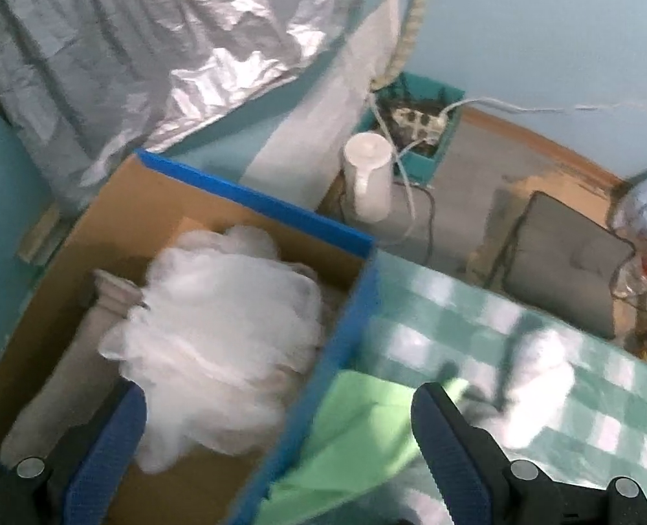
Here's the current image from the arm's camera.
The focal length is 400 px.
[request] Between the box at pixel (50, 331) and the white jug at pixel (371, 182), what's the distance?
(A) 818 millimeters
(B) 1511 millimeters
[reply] (A) 818 millimeters
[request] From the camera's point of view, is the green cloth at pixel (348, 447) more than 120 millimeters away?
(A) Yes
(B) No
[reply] (A) Yes
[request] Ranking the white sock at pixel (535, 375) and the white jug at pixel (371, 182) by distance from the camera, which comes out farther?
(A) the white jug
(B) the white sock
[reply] (A) the white jug
